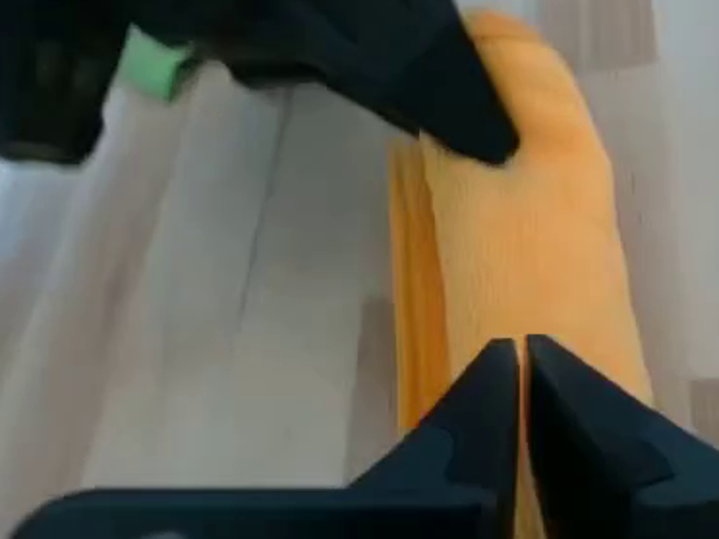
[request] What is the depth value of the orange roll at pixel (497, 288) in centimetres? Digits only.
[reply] 14.5
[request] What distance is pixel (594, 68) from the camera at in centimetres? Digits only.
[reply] 19.0
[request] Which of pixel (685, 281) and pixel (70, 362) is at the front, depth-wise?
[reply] pixel (685, 281)
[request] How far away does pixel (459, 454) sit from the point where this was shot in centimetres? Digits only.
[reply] 6.4
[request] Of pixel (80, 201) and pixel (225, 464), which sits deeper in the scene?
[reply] pixel (80, 201)
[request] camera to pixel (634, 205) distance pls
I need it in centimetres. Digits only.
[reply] 16.7
